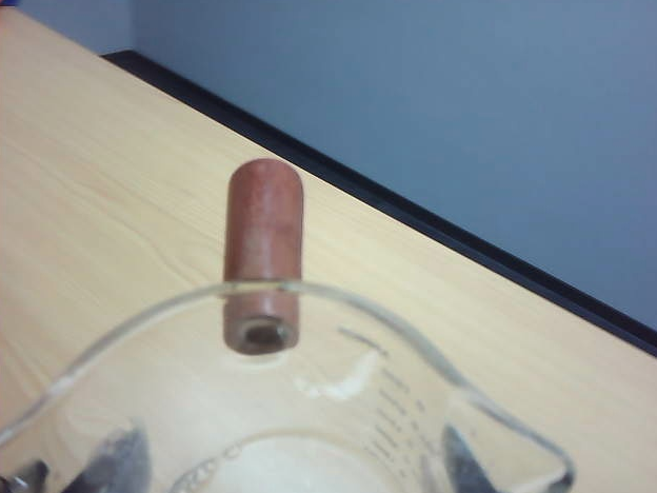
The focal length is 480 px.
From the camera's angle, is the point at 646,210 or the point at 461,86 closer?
the point at 646,210

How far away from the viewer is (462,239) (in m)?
1.799

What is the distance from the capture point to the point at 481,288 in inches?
18.38

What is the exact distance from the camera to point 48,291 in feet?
1.207

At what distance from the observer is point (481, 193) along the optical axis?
164.6 cm

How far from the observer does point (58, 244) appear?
0.405m

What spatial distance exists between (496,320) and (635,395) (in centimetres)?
12.3

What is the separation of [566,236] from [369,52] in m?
0.898

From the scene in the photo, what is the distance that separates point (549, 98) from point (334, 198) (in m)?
1.110

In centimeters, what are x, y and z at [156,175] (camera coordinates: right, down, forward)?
(-18.0, -7.5, 50.5)

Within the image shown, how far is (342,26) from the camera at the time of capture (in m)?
1.660

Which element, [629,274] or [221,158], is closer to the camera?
[221,158]

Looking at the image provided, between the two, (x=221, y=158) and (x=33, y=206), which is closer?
(x=33, y=206)

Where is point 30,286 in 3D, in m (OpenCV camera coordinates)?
(-0.227, 0.030, 0.368)

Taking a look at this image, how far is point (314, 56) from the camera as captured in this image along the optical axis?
1.786 meters

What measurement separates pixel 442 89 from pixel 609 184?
0.576 metres

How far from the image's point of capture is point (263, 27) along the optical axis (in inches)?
73.70

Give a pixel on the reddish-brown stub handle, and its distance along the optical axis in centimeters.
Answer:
[264,253], 9.3 centimeters
